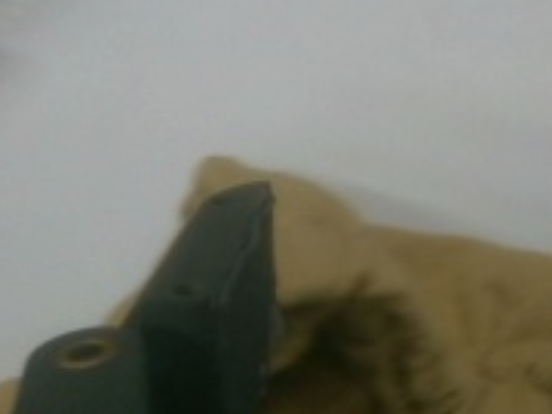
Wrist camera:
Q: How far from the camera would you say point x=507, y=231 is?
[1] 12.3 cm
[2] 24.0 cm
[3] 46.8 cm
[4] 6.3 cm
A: [2]
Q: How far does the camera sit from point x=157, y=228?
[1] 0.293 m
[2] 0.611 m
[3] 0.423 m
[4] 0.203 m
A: [1]
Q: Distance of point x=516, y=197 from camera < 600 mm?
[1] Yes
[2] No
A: [1]
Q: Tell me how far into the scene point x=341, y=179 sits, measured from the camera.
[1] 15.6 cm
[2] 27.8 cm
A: [2]
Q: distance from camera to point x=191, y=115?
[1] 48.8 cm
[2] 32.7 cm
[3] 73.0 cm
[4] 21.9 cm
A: [2]
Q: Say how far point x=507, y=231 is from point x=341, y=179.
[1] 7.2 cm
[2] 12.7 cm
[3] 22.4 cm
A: [1]
